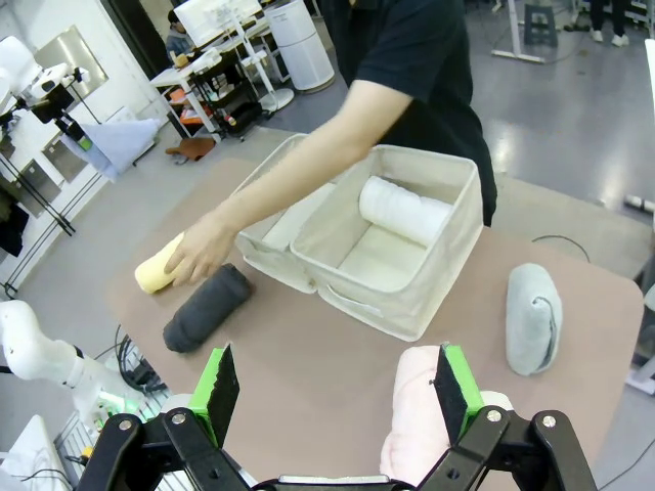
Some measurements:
Input: Would the pink roll at (420,423) be farther from the viewpoint than point (560,130)? (Y/N)
Output: N
Input: What's the distance from my viewpoint to point (290,86) (metres)?
Output: 3.39 m
Input: How distant is the pink roll at (420,423) from point (563,17) (metres)?
Output: 4.34 m
Input: How far from the camera would you say point (567,123) is (metres)?
Output: 1.95 m
Input: Point (78,364) is how far from point (290,86) (metres)?
Output: 3.27 m
